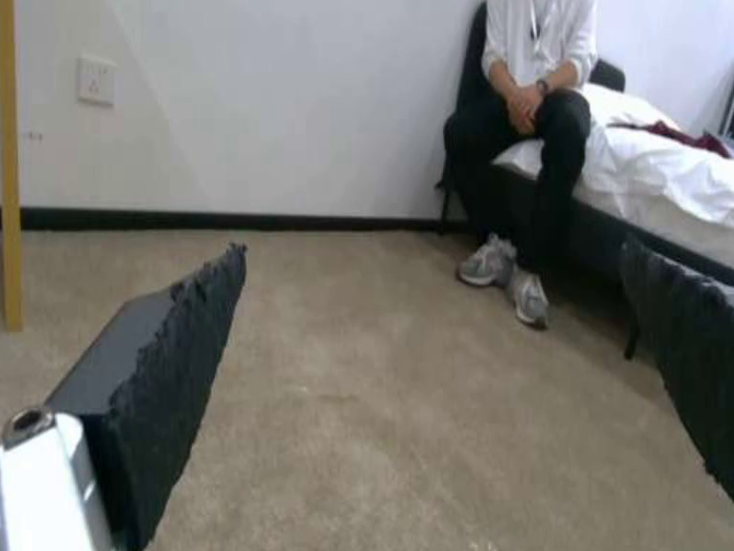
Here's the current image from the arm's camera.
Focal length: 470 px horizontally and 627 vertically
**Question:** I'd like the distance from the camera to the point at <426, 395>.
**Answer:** Estimated at 110.9 centimeters.

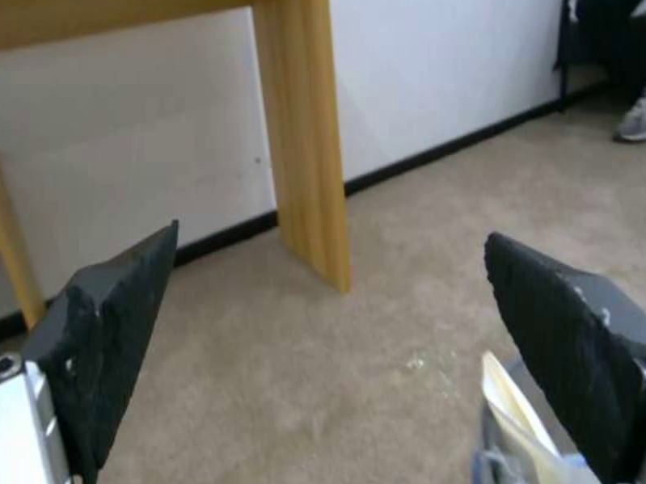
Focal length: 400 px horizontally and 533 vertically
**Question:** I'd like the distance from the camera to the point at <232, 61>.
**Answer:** Estimated at 127.9 centimeters.

